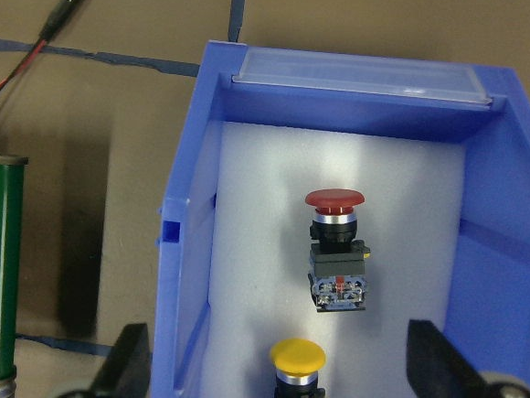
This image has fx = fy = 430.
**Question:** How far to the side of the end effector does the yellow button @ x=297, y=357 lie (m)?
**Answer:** right: 0.024

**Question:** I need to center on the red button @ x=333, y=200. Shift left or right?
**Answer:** right

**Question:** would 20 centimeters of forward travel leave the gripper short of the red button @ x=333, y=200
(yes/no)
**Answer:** no

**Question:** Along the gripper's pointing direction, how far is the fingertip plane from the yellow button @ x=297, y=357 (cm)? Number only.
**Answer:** 12.4

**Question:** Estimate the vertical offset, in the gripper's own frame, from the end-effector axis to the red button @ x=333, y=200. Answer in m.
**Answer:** up: 0.031

